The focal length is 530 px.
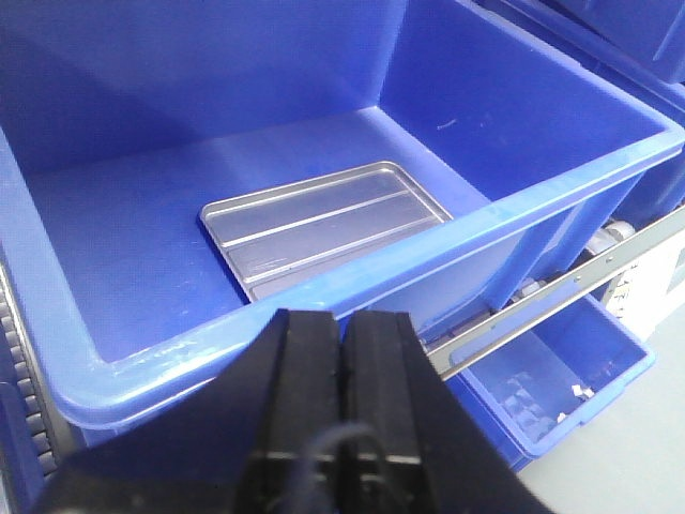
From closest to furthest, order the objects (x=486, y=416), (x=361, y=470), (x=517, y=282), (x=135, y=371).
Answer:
(x=361, y=470) < (x=135, y=371) < (x=517, y=282) < (x=486, y=416)

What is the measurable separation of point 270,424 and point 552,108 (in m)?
0.49

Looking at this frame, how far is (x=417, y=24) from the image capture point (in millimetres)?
625

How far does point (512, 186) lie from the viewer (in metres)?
0.54

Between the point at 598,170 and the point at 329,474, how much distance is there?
0.36m

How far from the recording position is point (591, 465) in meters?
1.18

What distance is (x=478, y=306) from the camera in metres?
0.48

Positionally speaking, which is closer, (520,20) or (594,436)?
(520,20)

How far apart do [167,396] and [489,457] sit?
14.5cm

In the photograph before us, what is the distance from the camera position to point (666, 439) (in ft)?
4.09

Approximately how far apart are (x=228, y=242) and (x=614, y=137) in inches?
13.78

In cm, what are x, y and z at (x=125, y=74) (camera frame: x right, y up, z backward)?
(-18.1, 14.1, -47.0)

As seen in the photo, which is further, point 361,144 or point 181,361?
point 361,144

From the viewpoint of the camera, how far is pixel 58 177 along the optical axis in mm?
490

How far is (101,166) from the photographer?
51.7 centimetres

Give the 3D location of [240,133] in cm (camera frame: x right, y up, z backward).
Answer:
(-10.0, 11.1, -58.5)

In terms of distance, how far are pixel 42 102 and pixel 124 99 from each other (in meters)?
0.07

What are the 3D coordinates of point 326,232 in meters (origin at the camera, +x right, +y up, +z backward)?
(-0.003, 0.001, -0.531)

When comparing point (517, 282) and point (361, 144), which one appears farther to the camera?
point (361, 144)

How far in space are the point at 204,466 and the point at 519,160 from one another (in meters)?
0.51

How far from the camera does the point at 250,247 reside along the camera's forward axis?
48.6 cm

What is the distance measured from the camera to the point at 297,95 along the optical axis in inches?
23.17

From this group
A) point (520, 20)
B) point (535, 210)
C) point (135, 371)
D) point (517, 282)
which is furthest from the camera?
point (520, 20)
